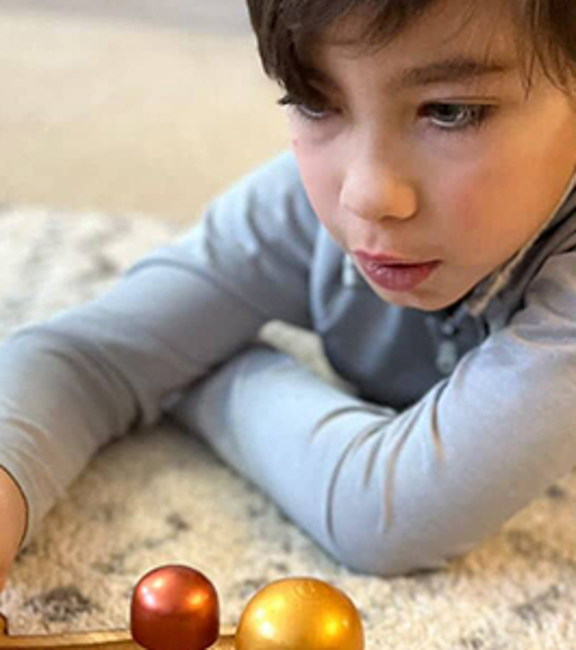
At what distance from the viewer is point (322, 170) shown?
640 mm

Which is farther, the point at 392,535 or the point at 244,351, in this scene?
the point at 244,351

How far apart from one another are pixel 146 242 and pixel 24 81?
2.27 feet

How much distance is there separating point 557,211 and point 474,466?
142 mm

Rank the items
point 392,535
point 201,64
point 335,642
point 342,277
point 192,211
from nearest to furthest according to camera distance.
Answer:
point 335,642 < point 392,535 < point 342,277 < point 192,211 < point 201,64

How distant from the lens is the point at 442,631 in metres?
0.69

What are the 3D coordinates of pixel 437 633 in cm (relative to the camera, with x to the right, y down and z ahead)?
(8, 16, 69)

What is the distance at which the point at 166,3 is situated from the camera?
2259mm

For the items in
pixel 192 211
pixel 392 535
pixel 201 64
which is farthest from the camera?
pixel 201 64

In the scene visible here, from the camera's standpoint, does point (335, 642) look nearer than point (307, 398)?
Yes

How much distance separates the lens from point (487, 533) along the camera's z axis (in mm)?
732

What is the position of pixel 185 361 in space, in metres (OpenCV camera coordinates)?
(-0.07, 0.02, 0.87)

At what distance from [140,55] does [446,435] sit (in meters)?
1.38

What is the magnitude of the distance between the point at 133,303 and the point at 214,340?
2.3 inches

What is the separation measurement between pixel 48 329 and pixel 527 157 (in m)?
0.33

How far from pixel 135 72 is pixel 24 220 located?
72 cm

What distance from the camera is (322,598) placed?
541mm

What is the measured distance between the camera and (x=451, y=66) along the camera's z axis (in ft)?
1.93

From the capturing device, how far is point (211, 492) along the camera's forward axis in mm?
813

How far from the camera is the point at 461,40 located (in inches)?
23.1

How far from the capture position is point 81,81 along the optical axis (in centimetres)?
181

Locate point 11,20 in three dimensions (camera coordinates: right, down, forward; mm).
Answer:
(-432, -471, 2153)

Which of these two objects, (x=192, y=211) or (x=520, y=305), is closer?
(x=520, y=305)
